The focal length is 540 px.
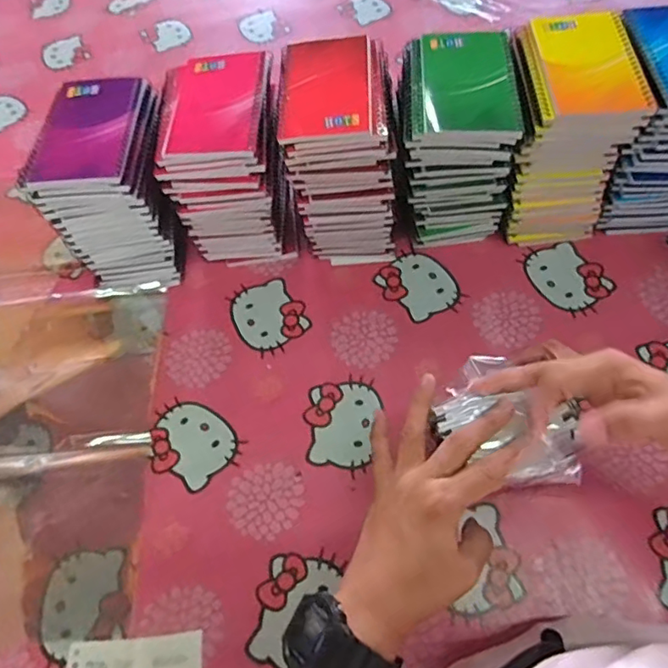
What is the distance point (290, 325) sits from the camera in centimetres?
57.5

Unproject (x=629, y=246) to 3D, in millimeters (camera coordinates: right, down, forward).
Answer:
(317, -97, 565)

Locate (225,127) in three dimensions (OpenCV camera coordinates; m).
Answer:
(-0.097, -0.186, 0.464)

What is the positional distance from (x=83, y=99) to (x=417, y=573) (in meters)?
0.48

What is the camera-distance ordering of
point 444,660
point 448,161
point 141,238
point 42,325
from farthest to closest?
point 42,325 > point 141,238 > point 448,161 > point 444,660

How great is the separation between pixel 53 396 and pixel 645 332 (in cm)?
59.2

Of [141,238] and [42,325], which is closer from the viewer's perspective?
[141,238]

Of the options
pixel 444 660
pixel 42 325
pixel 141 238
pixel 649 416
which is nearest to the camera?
pixel 649 416

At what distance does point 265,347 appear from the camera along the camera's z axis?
1.863 feet

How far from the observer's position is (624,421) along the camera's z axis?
31.2 cm

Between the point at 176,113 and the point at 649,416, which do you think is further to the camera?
the point at 176,113

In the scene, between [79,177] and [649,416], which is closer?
[649,416]

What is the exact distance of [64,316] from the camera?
60.9 cm

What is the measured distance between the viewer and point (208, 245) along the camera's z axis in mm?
584

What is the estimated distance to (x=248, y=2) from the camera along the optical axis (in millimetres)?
836

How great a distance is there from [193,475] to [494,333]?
318 millimetres

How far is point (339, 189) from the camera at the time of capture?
49.9 centimetres

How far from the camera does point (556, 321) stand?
545 mm

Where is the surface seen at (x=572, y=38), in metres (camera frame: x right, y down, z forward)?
(0.218, -0.270, 0.458)

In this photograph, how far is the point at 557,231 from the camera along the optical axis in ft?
1.86

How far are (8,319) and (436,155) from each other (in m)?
0.49

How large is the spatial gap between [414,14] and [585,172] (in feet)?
1.46

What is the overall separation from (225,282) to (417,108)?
0.931ft
